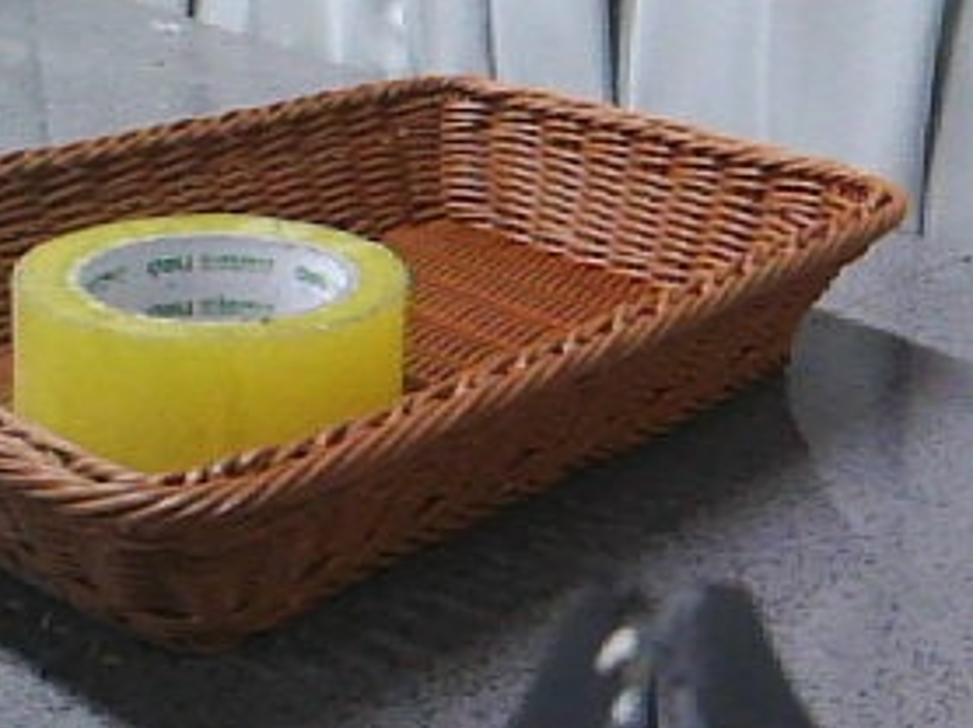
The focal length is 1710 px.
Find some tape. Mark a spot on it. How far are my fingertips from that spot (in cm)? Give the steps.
Where the fingertips would meet: pixel (664, 705), depth ≈ 11.7 cm
Tape: pixel (176, 344), depth ≈ 44.5 cm
Ahead = object depth − fingertip depth = 44.5 − 11.7 = 32.8 cm
Right of the fingertips ≈ -12.5 cm
Down from the fingertips ≈ -0.5 cm
Straight-line distance = √(ahead² + right² + down²) = √(32.8² + (-12.5)² + (-0.5)²) = 35.1 cm
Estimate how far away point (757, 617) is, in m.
0.104
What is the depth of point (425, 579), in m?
0.462
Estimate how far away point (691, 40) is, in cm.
82.9
